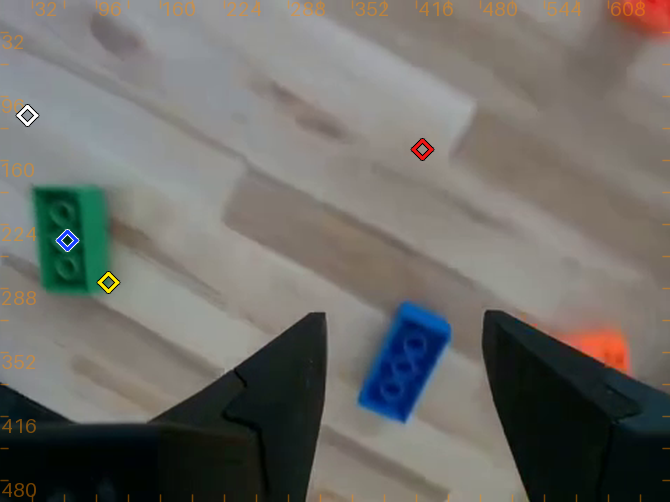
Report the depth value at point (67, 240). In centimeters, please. 27.9
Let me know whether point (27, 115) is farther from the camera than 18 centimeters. yes
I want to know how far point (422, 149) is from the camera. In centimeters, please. 25.5
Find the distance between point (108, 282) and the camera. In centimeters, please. 29.2
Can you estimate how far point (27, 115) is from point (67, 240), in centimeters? 8.2
